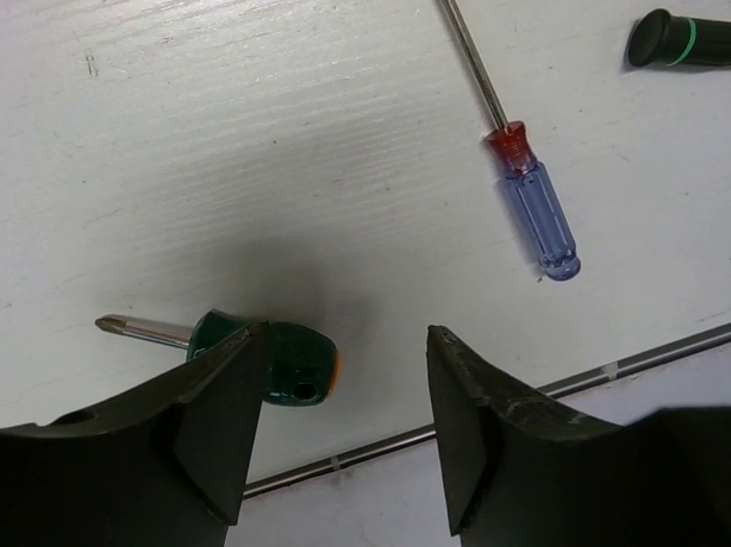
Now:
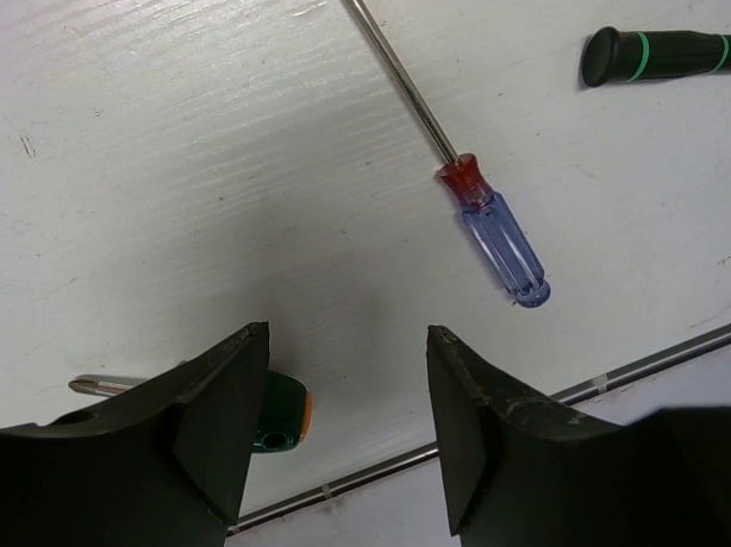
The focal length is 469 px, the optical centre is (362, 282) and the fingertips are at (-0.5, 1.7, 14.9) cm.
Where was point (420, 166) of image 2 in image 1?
[469, 129]
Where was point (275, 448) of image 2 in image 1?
[303, 400]
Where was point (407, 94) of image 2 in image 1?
[467, 54]
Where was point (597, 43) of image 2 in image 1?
[647, 25]
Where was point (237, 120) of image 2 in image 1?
[301, 63]
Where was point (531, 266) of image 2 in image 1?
[564, 239]
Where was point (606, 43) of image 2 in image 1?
[658, 24]
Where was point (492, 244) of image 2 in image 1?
[530, 213]
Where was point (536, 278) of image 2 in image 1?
[568, 251]
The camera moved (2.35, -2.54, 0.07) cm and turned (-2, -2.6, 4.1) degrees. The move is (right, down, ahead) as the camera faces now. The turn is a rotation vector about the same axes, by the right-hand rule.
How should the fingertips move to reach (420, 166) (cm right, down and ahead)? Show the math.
Match in image 1: (469, 129)
Lens distortion: small
With the camera's turn undone = (469, 129) rotated by (2, 2.6, -4.1) degrees = (481, 101)
Parallax in y = 101 - 166 = -65 px
Pixels from centre = 101 - 282 = -181 px
Depth = (focal length · move down - pixels from centre · move ahead) / parallax = (469 · (-2.54) - (-181) · 0.07) / (-65) = (-1191.26 - (-12.67)) / (-65) = -1178.59 / (-65) = 18.1 cm
Right of the camera = (x - centre x) · depth / focal length = (420 - 362) · 18.1 / 469 = 2.2 cm
Down from the camera = (y - centre y) · depth / focal length = (166 - 282) · 18.1 / 469 = -4.5 cm
Offset = (right, down, depth) - fingertips = (2.2, -4.5, 18.1) - (-0.5, 1.7, 14.9) = (2.7, -6.2, 3.2) cm
Would the fingertips close on that exact spot? no
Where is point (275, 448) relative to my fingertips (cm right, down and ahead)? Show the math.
Match in image 1: (303, 400)
Lens distortion: small
With the camera's turn undone = (303, 400) rotated by (2, 2.6, -4.1) degrees = (333, 385)
Parallax in y = 385 - 448 = -63 px
Pixels from centre = 385 - 282 = 103 px
Depth = (focal length · move down - pixels from centre · move ahead) / parallax = (469 · (-2.54) - 103 · 0.07) / (-63) = (-1191.26 - 7.21) / (-63) = -1198.47 / (-63) = 19.0 cm
Right of the camera = (x - centre x) · depth / focal length = (275 - 362) · 19.0 / 469 = -3.5 cm
Down from the camera = (y - centre y) · depth / focal length = (448 - 282) · 19.0 / 469 = 6.7 cm
Offset = (right, down, depth) - fingertips = (-3.5, 6.7, 19.0) - (-0.5, 1.7, 14.9) = (-3.0, 5.0, 4.1) cm
Would the fingertips close on that exact spot? no
